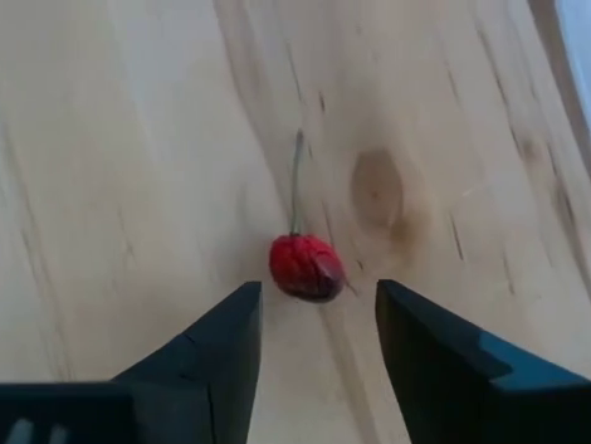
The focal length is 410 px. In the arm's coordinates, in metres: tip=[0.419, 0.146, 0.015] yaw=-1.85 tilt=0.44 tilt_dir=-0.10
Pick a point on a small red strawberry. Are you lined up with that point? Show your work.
Small red strawberry: pixel (307, 271)
Spot straight below the gripper: (322, 296)
Gap right in the image: about -0.005 m
Gap up in the image: about 0.008 m
Image right, in the arm's axes = (cos(yaw), sin(yaw)) = (cos(-1.85), sin(-1.85)) = (-0.276, -0.961)
Image up, in the arm's axes = (-sin(yaw), cos(yaw)) = (0.961, -0.276)
Move = gap right * image right + gap up * image up = -0.005 * (-0.276, -0.961) + 0.008 * (0.961, -0.276) = (0.009, 0.003) m
Goal = tip + move = (0.419, 0.146) + (0.009, 0.003) = (0.428, 0.149) m
Length of the move = sqrt(0.009^2 + 0.003^2) = 0.009 m
Lined up (within 0.02 m)? 0.009 < 0.02, so yes
